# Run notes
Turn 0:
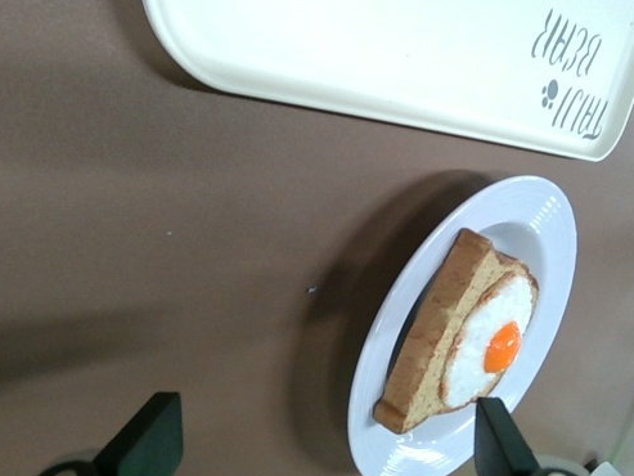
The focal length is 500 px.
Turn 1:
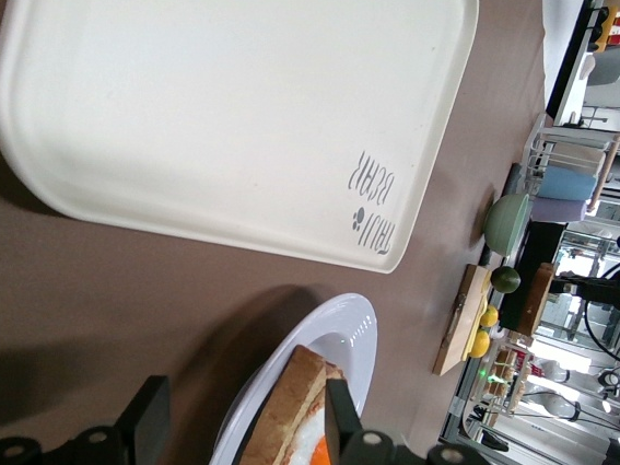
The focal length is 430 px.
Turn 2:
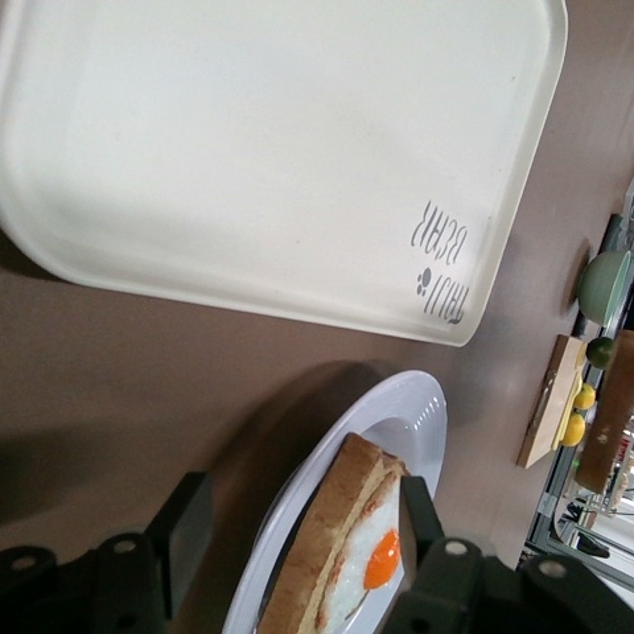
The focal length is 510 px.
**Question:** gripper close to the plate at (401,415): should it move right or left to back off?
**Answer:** Left.

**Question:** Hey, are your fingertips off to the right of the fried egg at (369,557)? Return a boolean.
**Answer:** False

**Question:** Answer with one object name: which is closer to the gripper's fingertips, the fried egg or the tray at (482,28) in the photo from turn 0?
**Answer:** The fried egg.

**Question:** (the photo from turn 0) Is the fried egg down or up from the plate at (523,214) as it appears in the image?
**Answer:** Down.

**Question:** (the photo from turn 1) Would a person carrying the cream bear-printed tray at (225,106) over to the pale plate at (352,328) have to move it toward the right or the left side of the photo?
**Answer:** Right.

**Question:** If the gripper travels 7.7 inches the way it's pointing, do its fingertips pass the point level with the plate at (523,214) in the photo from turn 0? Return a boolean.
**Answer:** True

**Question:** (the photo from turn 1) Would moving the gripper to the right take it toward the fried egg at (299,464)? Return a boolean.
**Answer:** True

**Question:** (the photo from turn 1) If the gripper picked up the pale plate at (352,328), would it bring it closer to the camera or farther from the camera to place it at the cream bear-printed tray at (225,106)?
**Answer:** Closer.

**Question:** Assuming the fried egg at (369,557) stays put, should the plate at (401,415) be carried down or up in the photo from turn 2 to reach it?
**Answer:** Down.

